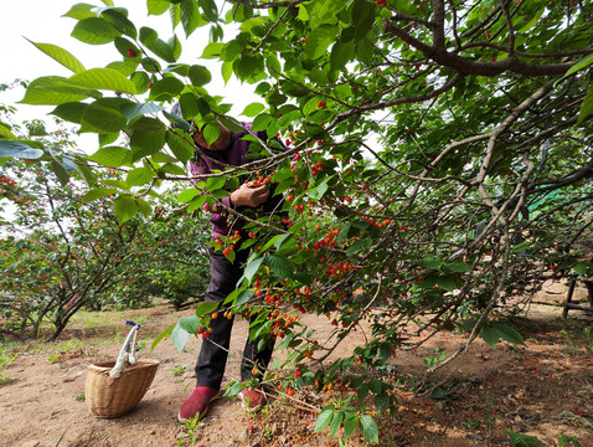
<question>Grasp planning: width of the woven bamboo basket?</question>
<answer>0.3m</answer>
<question>Give me a length estimate for the red shoe seen at 197,404.</question>
<answer>0.3m</answer>
<question>Find the true width of the purple jacket.
a. 0.3m
b. 0.5m</question>
<answer>b</answer>
<question>Does the basket handle have a width larger than 0.2m?
a. Yes
b. No</question>
<answer>b</answer>
<question>what is distance between the woven bamboo basket seen at 117,389 and the dark trousers seen at 225,327
a. 2.9m
b. 0.3m
c. 0.7m
d. 1.4m</question>
<answer>c</answer>
<question>How long is the woven bamboo basket physically?</question>
<answer>0.5m</answer>
<question>Measure how far the purple jacket seen at 233,160 and the red shoe seen at 197,404 are from each other.
a. 0.8m
b. 1.4m</question>
<answer>b</answer>
